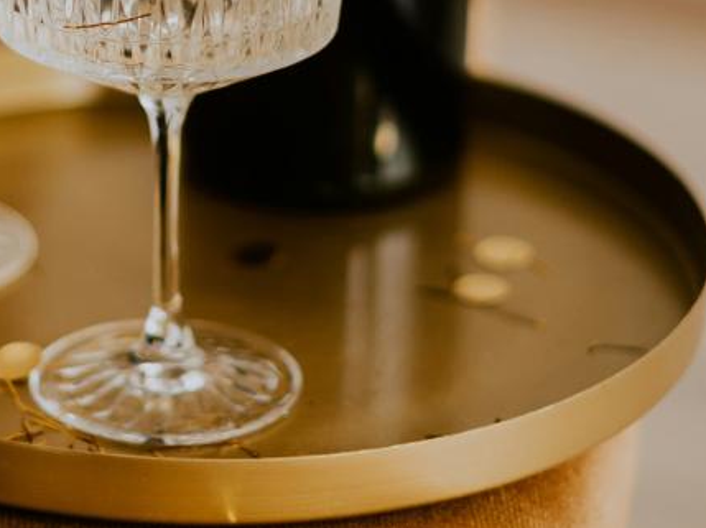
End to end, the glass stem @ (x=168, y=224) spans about 67 mm.
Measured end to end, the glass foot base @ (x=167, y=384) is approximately 72 mm.
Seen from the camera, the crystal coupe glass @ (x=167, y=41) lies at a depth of 810 mm.
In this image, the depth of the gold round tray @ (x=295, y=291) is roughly 921 mm.
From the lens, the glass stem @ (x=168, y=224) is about 851 mm away.
